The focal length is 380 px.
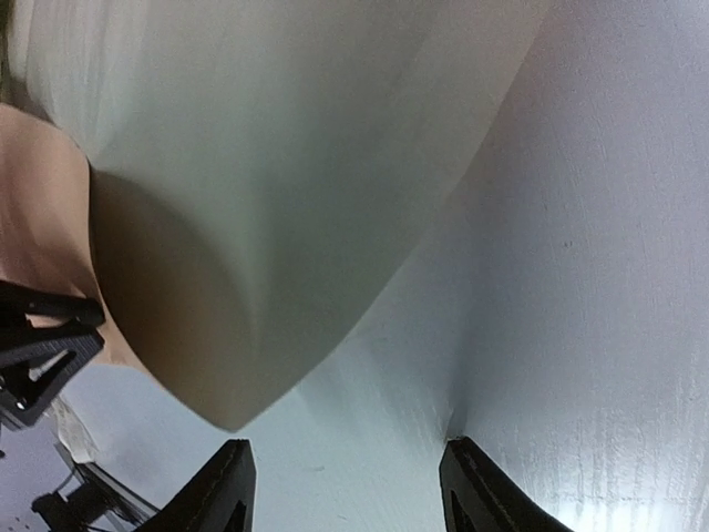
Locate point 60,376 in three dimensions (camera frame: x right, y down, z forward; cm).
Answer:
(-15.3, 5.9, 15.9)

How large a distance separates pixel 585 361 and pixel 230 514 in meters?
0.09

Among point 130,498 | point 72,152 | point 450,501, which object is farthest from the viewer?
point 130,498

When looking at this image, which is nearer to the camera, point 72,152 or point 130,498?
point 72,152

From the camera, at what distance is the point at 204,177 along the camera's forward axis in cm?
10.8

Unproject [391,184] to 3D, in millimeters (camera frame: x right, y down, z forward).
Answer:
(10, -18, 81)

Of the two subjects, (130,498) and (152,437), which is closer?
(152,437)

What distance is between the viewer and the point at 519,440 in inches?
3.42

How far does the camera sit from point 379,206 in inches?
3.31

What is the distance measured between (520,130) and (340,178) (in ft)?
0.14

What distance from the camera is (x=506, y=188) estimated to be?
6.9 centimetres

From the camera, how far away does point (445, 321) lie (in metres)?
0.09

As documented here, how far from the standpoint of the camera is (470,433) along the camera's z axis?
0.308ft

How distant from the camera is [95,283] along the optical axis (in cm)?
17.7

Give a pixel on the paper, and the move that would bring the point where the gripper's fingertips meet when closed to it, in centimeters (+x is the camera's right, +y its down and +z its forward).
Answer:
[227,416], offset (-5.4, 1.4, 6.0)

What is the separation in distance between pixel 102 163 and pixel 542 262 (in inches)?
6.54

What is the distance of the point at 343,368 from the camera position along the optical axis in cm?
10.7

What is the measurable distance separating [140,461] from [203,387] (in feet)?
0.72
